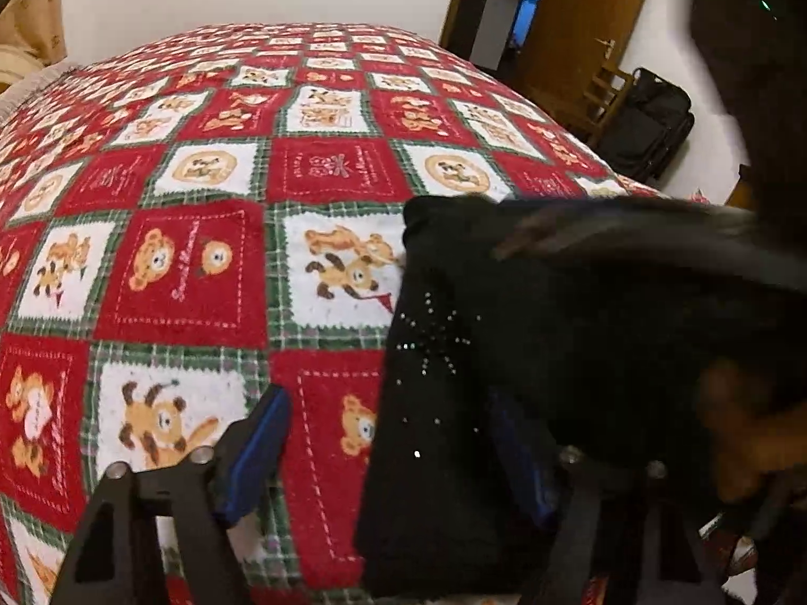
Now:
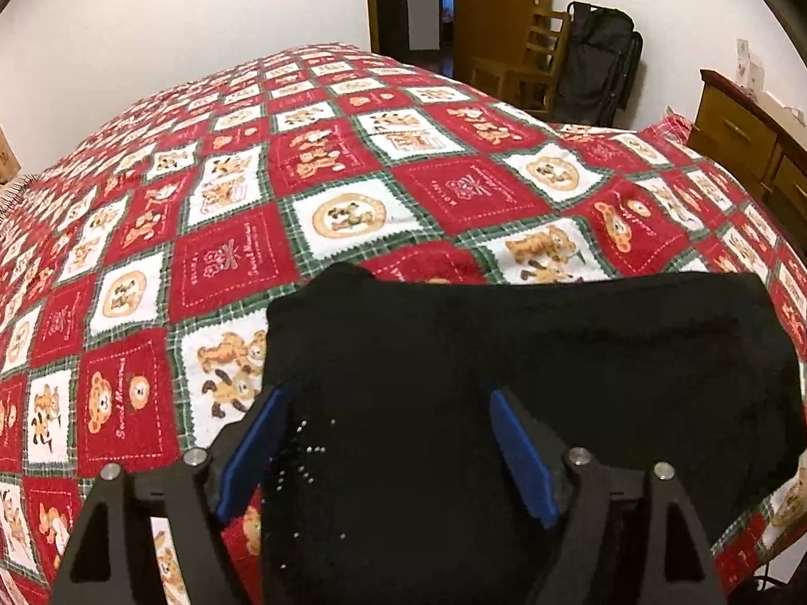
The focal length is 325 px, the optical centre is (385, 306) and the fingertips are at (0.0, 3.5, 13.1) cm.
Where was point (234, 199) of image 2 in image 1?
[338, 124]
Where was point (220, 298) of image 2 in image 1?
[332, 194]
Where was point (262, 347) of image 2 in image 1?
[380, 247]
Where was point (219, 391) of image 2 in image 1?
[328, 274]
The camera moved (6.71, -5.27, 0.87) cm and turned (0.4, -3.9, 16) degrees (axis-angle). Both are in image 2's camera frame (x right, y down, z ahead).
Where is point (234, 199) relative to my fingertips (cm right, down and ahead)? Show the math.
Same point in image 1: (338, 124)
Lens distortion: too large to triangulate
Estimated depth: about 25.6 cm
Right of the camera: about -13.5 cm
Down from the camera: about -9.6 cm
Offset = (right, down, depth) - fingertips = (-13.5, -9.6, 25.6) - (0.0, 3.5, 13.1) = (-13.5, -13.1, 12.5) cm
Between the fingers? no
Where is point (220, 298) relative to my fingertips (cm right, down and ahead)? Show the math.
Same point in image 1: (332, 194)
Lens distortion: too large to triangulate
Estimated depth: about 18.8 cm
Right of the camera: about -10.5 cm
Down from the camera: about -0.5 cm
Offset = (right, down, depth) - fingertips = (-10.5, -0.5, 18.8) - (0.0, 3.5, 13.1) = (-10.5, -4.0, 5.7) cm
Between the fingers? no
